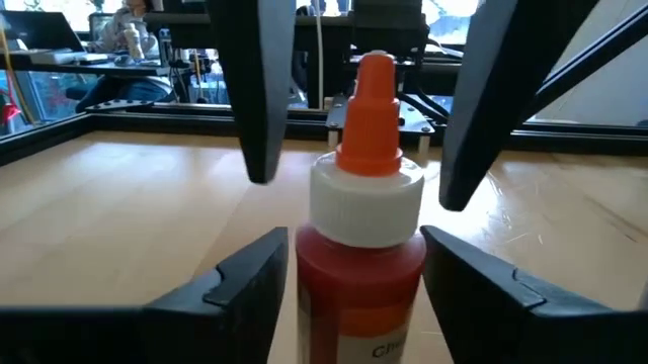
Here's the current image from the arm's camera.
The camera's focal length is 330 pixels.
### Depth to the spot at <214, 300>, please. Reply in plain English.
The depth is 6.0 cm.

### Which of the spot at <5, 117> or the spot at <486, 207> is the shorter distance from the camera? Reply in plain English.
The spot at <486, 207> sits closer.

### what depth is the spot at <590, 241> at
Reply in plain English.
The spot at <590, 241> sits about 22.6 cm away.

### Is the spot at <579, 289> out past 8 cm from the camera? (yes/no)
yes

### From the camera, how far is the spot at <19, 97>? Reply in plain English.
The camera is 233.9 cm from the spot at <19, 97>.

